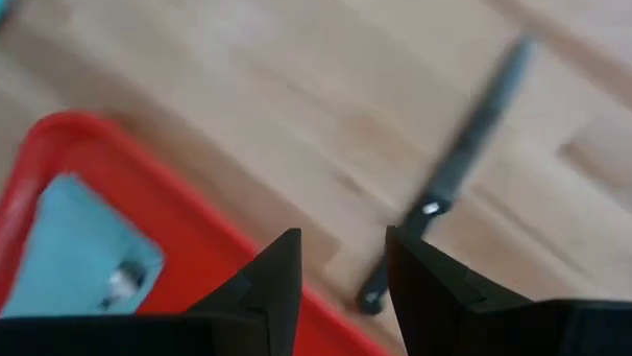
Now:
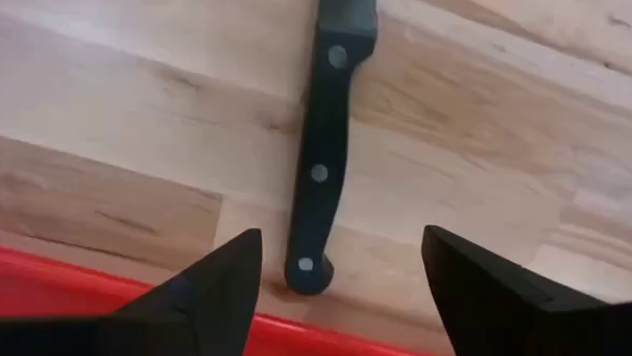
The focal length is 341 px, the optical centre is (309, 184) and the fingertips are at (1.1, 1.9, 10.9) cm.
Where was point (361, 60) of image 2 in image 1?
[441, 212]
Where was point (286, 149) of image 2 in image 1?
[384, 232]
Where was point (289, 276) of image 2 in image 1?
[360, 300]
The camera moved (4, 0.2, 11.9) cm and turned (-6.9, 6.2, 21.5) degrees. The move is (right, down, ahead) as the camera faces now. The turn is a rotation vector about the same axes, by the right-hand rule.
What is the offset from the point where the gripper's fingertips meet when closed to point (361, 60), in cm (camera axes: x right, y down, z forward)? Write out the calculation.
In image 1: (441, 212)
Lens distortion: small
Without the rotation = (441, 212) rotated by (6.9, -6.2, -21.5) degrees = (395, 129)
Parallax in y = 129 - 60 = 69 px
Pixels from centre = 129 - 184 = -55 px
Depth = (focal length × move down - pixels from centre × move ahead) / parallax = (341 × 0.2 - (-55) × 11.9) / 69 = (68.2 - (-654.5)) / 69 = 722.7 / 69 = 10.5 cm
Right of the camera = (x - centre x) × depth / focal length = (361 - 309) × 10.5 / 341 = 1.6 cm
Down from the camera = (y - centre y) × depth / focal length = (60 - 184) × 10.5 / 341 = -3.8 cm
Offset = (right, down, depth) - fingertips = (1.6, -3.8, 10.5) - (1.1, 1.9, 10.9) = (0.5, -5.7, -0.4) cm
Between the fingers? no
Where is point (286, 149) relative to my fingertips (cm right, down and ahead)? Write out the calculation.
In image 1: (384, 232)
Lens distortion: small
Without the rotation = (384, 232) rotated by (6.9, -6.2, -21.5) degrees = (351, 168)
Parallax in x = 351 - 286 = 65 px
Pixels from centre = 351 - 309 = 42 px
Depth = (focal length × move right - pixels from centre × move ahead) / parallax = (341 × 4 - 42 × 11.9) / 65 = (1364 - 499.8) / 65 = 864.2 / 65 = 13.3 cm
Right of the camera = (x - centre x) × depth / focal length = (286 - 309) × 13.3 / 341 = -0.9 cm
Down from the camera = (y - centre y) × depth / focal length = (149 - 184) × 13.3 / 341 = -1.4 cm
Offset = (right, down, depth) - fingertips = (-0.9, -1.4, 13.3) - (1.1, 1.9, 10.9) = (-2.0, -3.3, 2.4) cm
Between the fingers? no
